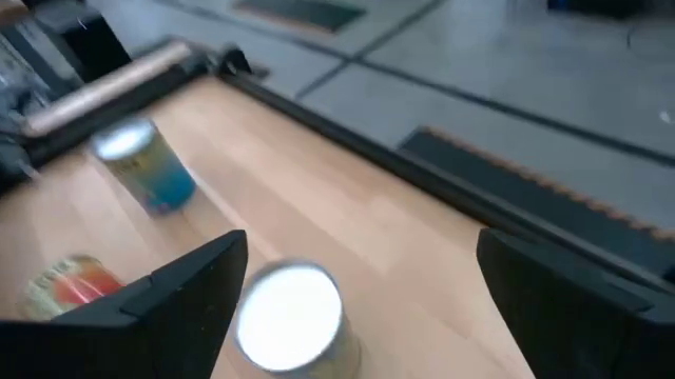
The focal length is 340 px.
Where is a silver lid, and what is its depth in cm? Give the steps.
Location: (122, 140)
Edges: (94, 153), (154, 126)
Size in pixels = sqrt((154 - 94)^2 + (153 - 126)^2) = 66 px
Real size ≈ 6.4 cm
Distance = focal length * real size / size in pixels = 340 * 6.4 / 66 = 33.0 cm
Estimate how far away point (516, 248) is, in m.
0.089
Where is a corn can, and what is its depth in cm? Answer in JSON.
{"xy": [76, 282], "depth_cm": 28.2}
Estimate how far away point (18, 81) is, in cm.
204.7
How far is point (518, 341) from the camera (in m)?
0.088
